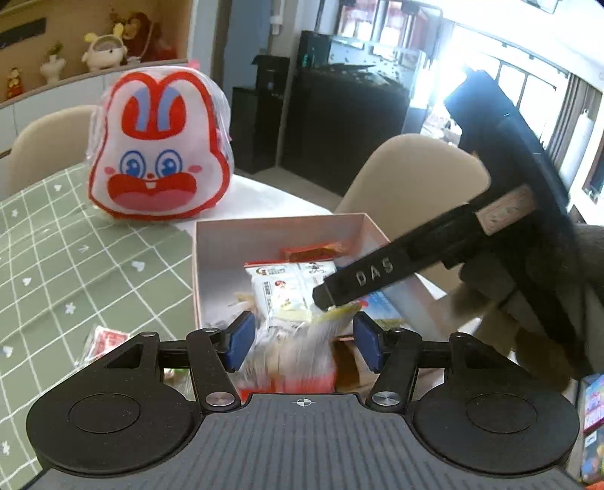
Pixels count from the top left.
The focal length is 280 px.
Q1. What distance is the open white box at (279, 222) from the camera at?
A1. 29.6cm

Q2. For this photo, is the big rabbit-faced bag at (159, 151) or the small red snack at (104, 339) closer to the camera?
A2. the small red snack

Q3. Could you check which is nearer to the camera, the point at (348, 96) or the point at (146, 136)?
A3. the point at (146, 136)

